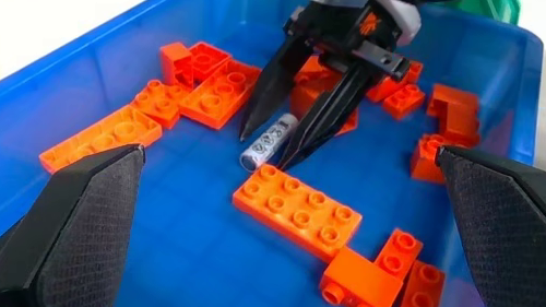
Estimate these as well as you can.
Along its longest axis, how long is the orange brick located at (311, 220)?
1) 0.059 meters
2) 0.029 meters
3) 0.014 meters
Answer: 1)
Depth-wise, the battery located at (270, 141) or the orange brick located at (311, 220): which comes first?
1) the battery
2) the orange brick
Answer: 2)
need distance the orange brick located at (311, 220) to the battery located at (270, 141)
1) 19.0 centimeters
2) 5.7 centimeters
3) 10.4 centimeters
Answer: 2)
